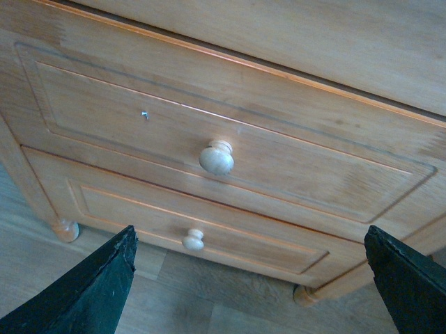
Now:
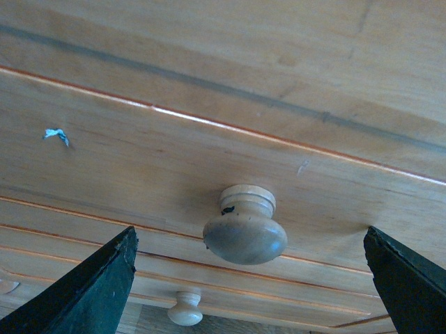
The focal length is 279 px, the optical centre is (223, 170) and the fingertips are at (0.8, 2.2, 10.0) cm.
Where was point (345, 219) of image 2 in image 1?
[265, 159]
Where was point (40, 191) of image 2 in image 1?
[127, 144]
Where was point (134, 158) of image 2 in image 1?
[173, 126]
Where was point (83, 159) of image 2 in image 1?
[151, 126]
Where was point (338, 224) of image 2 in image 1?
[263, 163]
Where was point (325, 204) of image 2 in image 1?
[253, 150]
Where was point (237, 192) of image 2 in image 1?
[214, 141]
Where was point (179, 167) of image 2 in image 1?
[191, 130]
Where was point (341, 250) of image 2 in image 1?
[273, 183]
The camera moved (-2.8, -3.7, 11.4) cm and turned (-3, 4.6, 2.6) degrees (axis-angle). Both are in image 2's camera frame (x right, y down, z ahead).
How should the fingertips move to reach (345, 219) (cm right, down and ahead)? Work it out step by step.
In image 1: (265, 159)
Lens distortion: small
With the camera's turn undone = (265, 159) rotated by (3, -4.6, -2.6) degrees = (242, 143)
Disparity in x = 242 - 345 = -103 px
Pixels from centre = 242 - 223 = 19 px
Depth = (focal length · move right - pixels from centre · move ahead) / disparity = (279 · (-2.8) - 19 · 11.4) / (-103) = (-781.2 - 216.6) / (-103) = -997.8 / (-103) = 9.7 cm
Right of the camera = (x - centre x) · depth / focal length = (345 - 223) · 9.7 / 279 = 4.2 cm
Down from the camera = (y - centre y) · depth / focal length = (219 - 170) · 9.7 / 279 = 1.7 cm
From the fingertips = (right, down, depth) - fingertips = (4.2, 1.7, 9.7) - (0.8, 2.2, 10.0) = (3.4, -0.5, -0.3) cm
Between the fingers? maybe
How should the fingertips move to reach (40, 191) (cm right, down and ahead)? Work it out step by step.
In image 1: (127, 144)
Lens distortion: small
With the camera's turn undone = (127, 144) rotated by (3, -4.6, -2.6) degrees = (99, 133)
Disparity in x = 99 - 40 = 59 px
Pixels from centre = 99 - 223 = -124 px
Depth = (focal length · move right - pixels from centre · move ahead) / disparity = (279 · (-2.8) - (-124) · 11.4) / 59 = (-781.2 - (-1413.6)) / 59 = 632.4 / 59 = 10.7 cm
Right of the camera = (x - centre x) · depth / focal length = (40 - 223) · 10.7 / 279 = -7.0 cm
Down from the camera = (y - centre y) · depth / focal length = (191 - 170) · 10.7 / 279 = 0.8 cm
From the fingertips = (right, down, depth) - fingertips = (-7.0, 0.8, 10.7) - (0.8, 2.2, 10.0) = (-7.8, -1.4, 0.7) cm
Between the fingers? no
